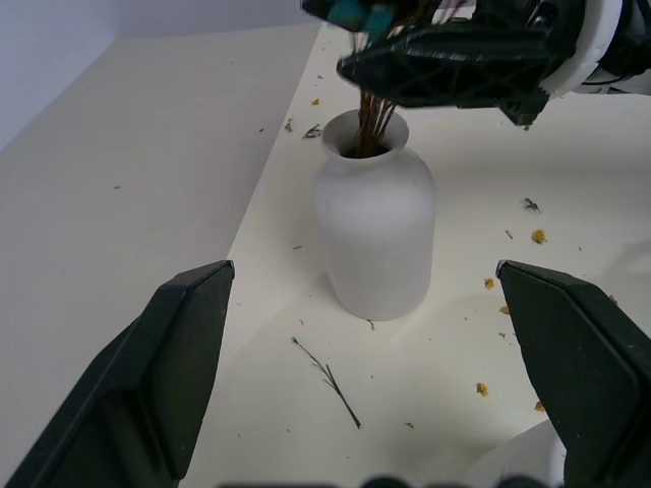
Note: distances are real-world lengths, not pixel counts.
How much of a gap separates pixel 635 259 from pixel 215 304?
324mm

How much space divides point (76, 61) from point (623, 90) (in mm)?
749

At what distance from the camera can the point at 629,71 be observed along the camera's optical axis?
16.5 centimetres

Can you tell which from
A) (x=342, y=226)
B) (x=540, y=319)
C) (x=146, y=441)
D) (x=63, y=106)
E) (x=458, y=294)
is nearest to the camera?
(x=146, y=441)

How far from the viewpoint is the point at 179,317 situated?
70 millimetres

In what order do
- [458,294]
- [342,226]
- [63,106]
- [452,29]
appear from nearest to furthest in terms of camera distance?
[452,29], [342,226], [458,294], [63,106]

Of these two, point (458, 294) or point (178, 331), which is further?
point (458, 294)

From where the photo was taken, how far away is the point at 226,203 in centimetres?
40.2

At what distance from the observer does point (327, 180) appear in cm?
22.6

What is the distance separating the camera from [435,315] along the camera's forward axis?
290mm

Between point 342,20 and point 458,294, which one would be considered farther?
point 458,294

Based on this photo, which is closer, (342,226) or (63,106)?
(342,226)

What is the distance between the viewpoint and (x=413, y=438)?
24.2cm

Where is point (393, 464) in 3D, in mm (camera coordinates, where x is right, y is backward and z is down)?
(40, -235, 128)

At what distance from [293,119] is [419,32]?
37.0 centimetres

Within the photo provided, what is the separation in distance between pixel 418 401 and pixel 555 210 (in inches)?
7.85

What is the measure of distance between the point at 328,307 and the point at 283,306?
0.036 meters

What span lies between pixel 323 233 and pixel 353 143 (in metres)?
0.056

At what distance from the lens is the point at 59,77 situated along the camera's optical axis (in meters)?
0.611

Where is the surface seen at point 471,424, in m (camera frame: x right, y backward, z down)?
(0.089, -0.241, 0.107)

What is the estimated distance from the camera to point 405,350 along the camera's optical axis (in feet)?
0.911

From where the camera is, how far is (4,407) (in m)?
0.301

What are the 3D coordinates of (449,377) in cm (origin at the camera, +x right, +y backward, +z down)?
(8.1, -26.1, 8.4)
